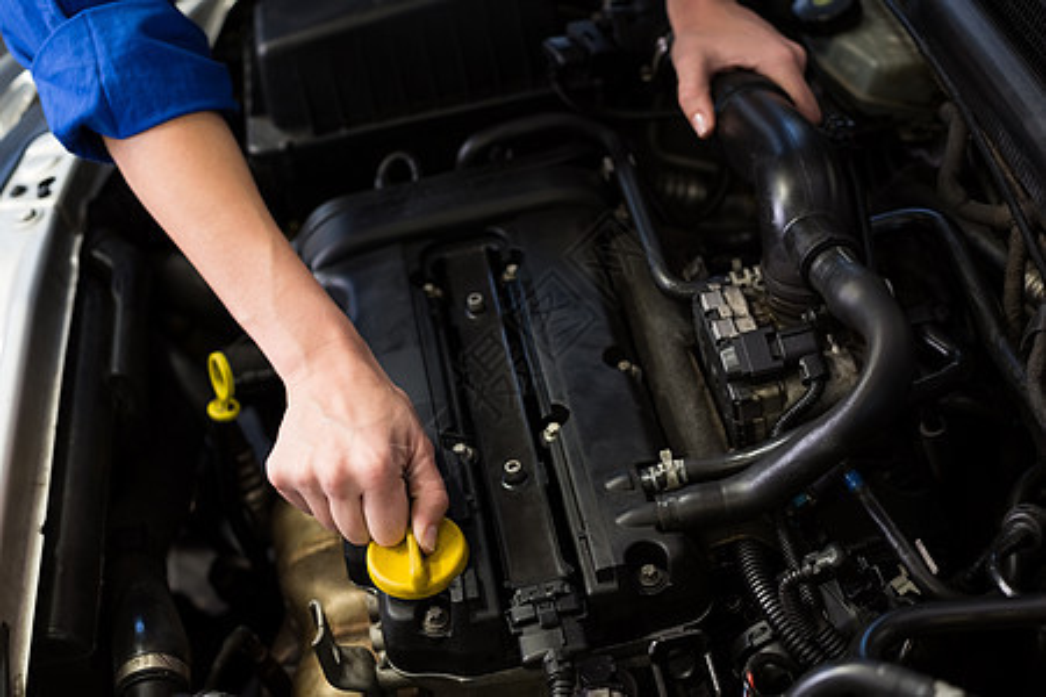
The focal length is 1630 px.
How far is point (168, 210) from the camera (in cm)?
119.5
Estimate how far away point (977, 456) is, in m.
1.312
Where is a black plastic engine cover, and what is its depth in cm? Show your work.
Pixel: (517, 424)
Endpoints: (452, 177), (572, 651)
Span in pixels = √((572 - 452)² + (651 - 177)²) = 489 px
Physical span ≈ 36.7 cm
Depth = focal length · physical span / span in pixels = 1630 · 36.7 / 489 = 122.3 cm
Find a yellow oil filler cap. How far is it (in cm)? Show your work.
Pixel: (419, 565)
Endpoints: (370, 577), (468, 549)
Span in pixels = √((468 - 370)² + (577 - 549)²) = 102 px
Physical span ≈ 6.9 cm
Depth = focal length · physical span / span in pixels = 1630 · 6.9 / 102 = 110.3 cm
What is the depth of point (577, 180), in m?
1.389
